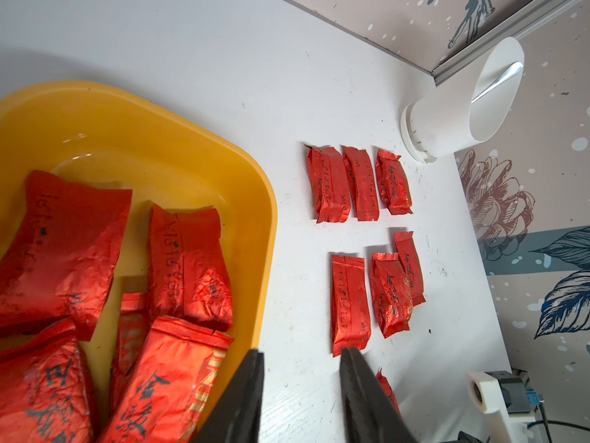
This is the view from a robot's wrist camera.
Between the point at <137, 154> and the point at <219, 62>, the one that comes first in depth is the point at <137, 154>.
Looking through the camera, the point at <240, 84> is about 28.7 cm away.
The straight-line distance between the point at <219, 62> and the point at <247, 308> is 24.9 cm.
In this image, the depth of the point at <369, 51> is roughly 46.5 cm.
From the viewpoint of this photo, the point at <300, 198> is 30.4 cm away.
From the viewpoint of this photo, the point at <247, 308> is 18.8 cm away.
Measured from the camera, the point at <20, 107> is 13.3 cm away.
